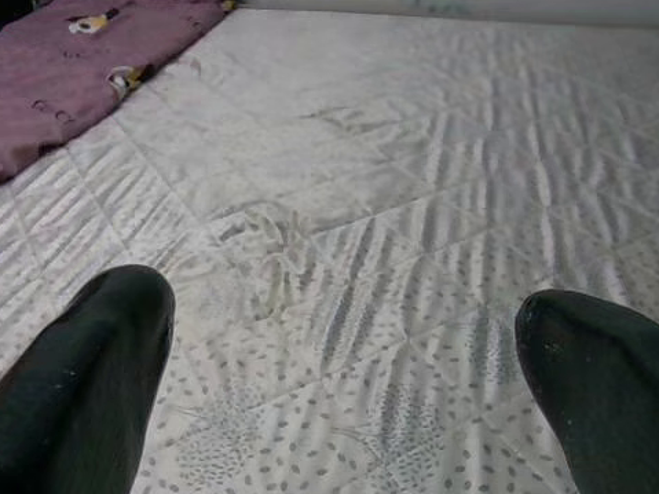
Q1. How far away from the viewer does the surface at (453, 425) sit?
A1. The distance between the lens and the surface at (453, 425) is 0.470 metres.

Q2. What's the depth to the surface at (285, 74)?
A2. From the lens, the surface at (285, 74) is about 1.064 metres away.

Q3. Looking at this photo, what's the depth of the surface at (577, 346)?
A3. In this image, the depth of the surface at (577, 346) is roughly 0.084 metres.

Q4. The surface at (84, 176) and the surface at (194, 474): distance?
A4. The vector from the surface at (84, 176) to the surface at (194, 474) has a length of 0.521 metres.

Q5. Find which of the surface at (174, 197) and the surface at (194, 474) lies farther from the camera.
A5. As for the surface at (174, 197) and the surface at (194, 474), the farther away is the surface at (174, 197).

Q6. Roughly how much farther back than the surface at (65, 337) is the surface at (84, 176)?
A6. The surface at (84, 176) sits deeper in the scene than the surface at (65, 337), by 0.731 metres.

